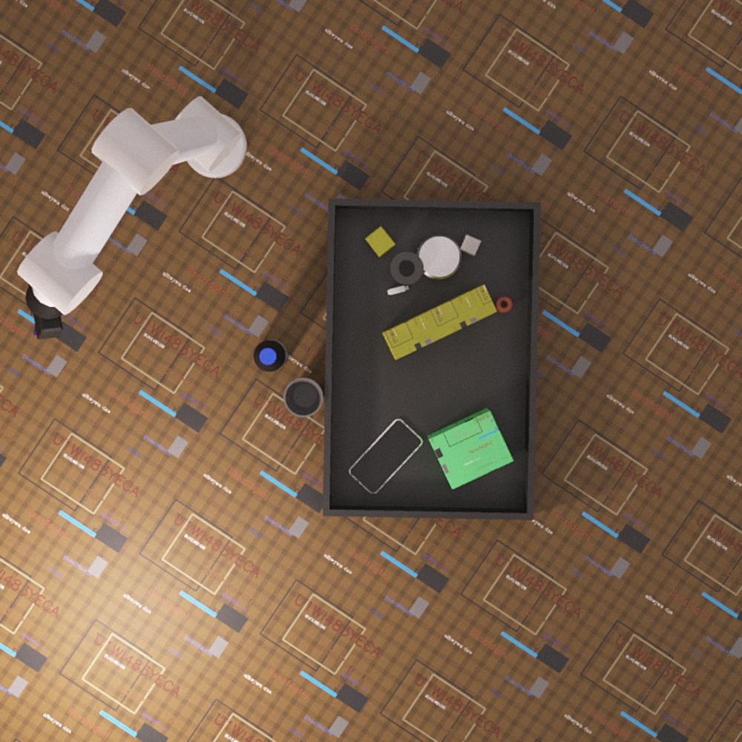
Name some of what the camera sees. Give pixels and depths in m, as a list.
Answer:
- block (470,245): 2.891 m

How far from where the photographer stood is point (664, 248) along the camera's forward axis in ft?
9.596

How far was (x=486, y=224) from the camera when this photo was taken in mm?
2920

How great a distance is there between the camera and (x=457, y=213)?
2919 mm

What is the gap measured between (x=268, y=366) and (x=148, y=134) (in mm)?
622

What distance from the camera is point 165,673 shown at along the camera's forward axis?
294.7cm

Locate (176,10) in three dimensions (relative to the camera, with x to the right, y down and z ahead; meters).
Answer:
(-0.375, -0.695, 2.910)

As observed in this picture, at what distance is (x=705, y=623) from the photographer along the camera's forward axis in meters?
2.946

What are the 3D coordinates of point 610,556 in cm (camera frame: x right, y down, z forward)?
(46.5, 36.2, 294.2)

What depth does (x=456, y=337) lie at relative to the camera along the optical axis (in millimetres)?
2926

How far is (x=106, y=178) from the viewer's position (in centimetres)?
233.9

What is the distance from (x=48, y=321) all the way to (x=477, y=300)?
76.7 centimetres

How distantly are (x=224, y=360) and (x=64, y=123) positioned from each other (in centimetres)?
55.2

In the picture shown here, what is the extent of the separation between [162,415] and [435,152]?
0.734m

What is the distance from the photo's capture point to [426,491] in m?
2.935
